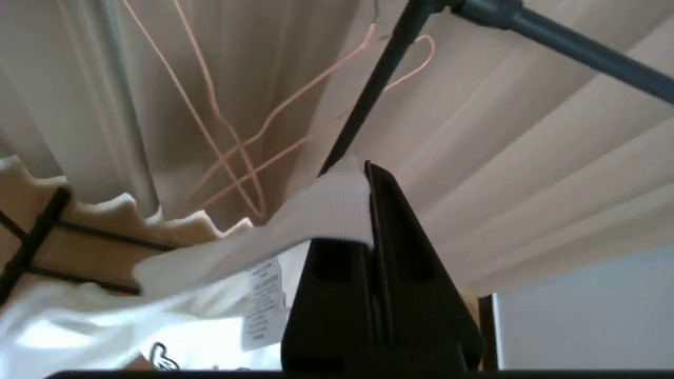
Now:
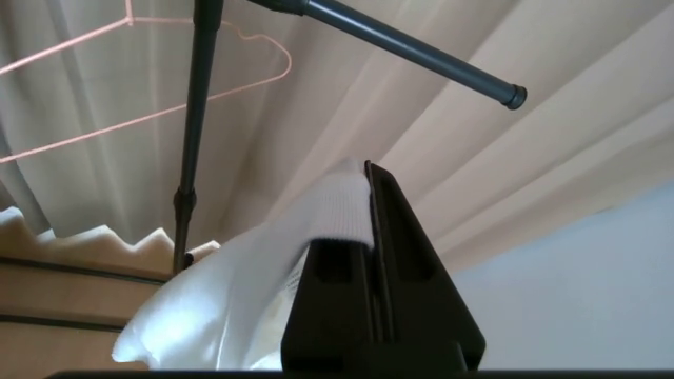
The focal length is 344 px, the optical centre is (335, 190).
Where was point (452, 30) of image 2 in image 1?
[598, 32]
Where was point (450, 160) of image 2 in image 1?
[561, 165]
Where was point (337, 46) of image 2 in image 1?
[467, 50]
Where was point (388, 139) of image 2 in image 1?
[499, 142]
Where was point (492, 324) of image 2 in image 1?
[582, 338]
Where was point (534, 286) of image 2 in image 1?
[637, 303]
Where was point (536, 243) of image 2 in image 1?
[641, 257]
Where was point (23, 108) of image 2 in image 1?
[160, 106]
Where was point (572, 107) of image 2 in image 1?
out of view
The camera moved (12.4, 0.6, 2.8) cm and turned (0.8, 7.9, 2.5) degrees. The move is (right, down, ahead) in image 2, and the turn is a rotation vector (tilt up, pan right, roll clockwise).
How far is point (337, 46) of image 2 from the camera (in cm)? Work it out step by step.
In image 1: (467, 50)
Lens distortion: small
With the camera's turn undone = (467, 50) rotated by (-0.8, -7.9, -2.5) degrees = (409, 57)
Disparity in x = 409 - 337 = 72 px
Pixels from centre = 409 - 335 = 74 px
Depth = (focal length · move right - pixels from centre · move ahead) / disparity = (344 · 12.4 - 74 · 2.8) / 72 = (4265.6 - 207.2) / 72 = 4058.4 / 72 = 56.4 cm
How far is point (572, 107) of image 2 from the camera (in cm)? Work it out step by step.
In image 1: out of view, so can't triangulate
Depth by eye ≈ 64.2 cm
